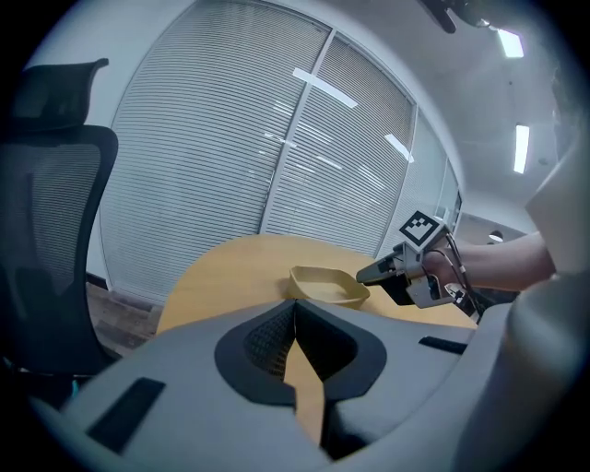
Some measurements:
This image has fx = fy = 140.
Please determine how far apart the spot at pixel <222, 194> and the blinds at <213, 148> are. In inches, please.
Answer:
Just about 10.2 inches.
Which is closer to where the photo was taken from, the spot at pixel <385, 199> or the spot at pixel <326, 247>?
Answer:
Pretty sure it's the spot at pixel <326, 247>.
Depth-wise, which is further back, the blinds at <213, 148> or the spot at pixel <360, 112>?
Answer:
Looks like the spot at pixel <360, 112>.
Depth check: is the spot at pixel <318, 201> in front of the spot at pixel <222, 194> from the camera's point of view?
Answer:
no
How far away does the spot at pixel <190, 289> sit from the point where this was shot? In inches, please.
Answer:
Depth: 8.1 inches.
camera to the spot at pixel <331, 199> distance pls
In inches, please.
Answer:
I'd estimate 38.2 inches.
